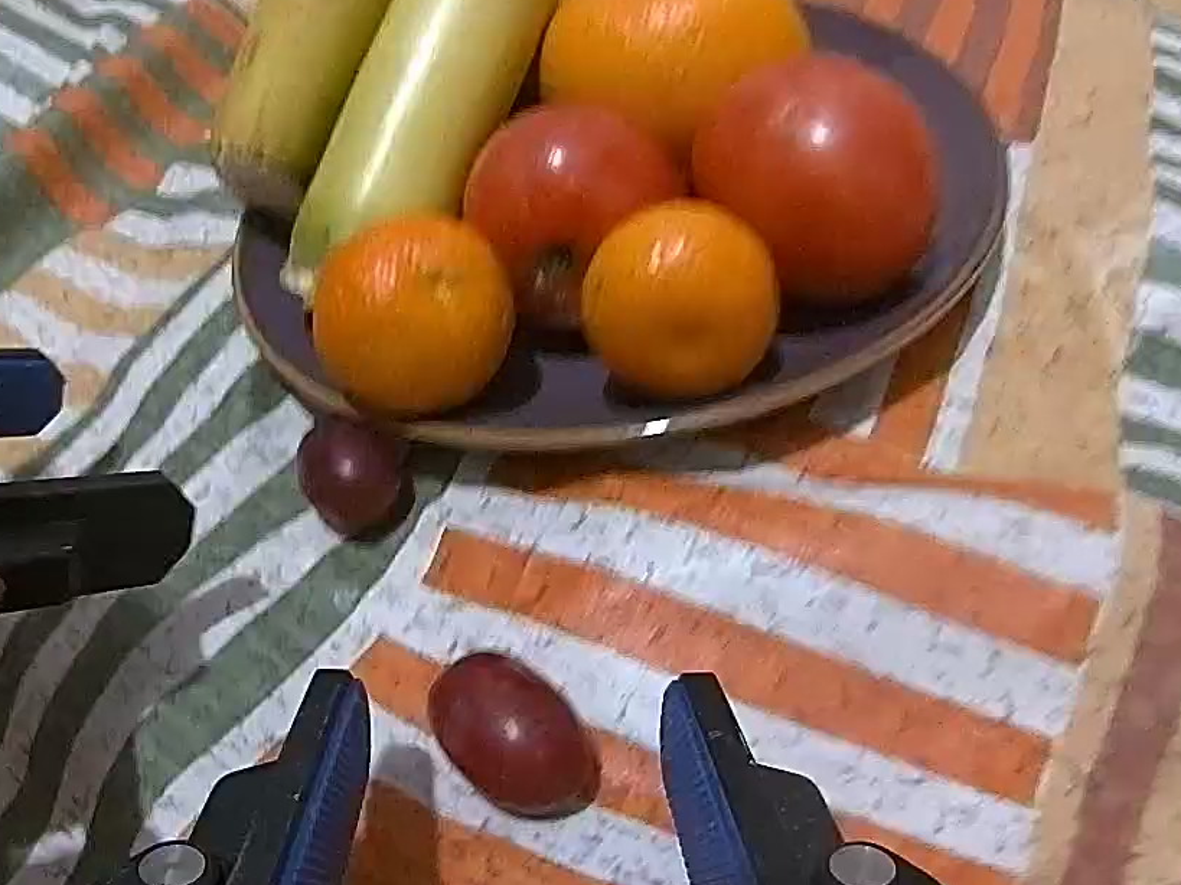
Relative to the small dark red fruit at pixel 514,735, how far left/right, up/down and forward/back is the dark purple plate at pixel 553,397, using the camera's directions?
a) right 0.7 cm / down 5.2 cm / forward 4.1 cm
b) right 0.7 cm / up 5.2 cm / forward 4.1 cm
Answer: b
Is the small dark red fruit at pixel 514,735 wider than a width of 0.8 cm?
a) No
b) Yes
Answer: b
